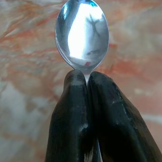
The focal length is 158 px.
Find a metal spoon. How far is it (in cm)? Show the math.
Location: (81, 33)
Endpoints: (60, 11), (104, 55)
Span in pixels = √((104 − 60)² + (55 − 11)²) = 62 px
Real span ≈ 4.8 cm
Distance = focal length × real span ÷ span in pixels = 158 × 4.8 ÷ 62 = 12.2 cm
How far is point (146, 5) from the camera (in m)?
0.292
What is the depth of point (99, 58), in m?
0.119
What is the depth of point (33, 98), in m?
0.167
